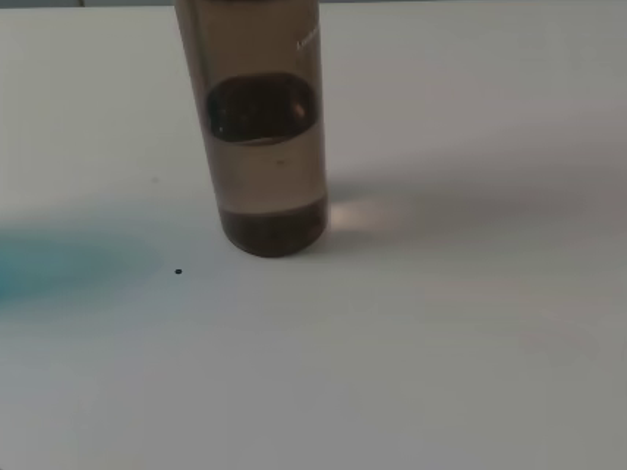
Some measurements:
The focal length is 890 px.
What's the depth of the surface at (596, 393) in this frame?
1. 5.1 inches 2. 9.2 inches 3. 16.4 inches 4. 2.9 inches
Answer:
3
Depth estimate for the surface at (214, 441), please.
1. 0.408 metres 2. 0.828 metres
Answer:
1
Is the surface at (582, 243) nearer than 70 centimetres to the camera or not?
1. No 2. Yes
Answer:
2
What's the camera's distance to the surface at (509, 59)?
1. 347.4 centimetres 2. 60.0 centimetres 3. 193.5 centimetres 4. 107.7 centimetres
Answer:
2
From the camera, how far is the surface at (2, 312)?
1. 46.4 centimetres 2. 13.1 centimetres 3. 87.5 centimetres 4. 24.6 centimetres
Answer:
1
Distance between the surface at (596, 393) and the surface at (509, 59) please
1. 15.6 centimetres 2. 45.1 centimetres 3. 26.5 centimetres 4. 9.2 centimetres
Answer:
3
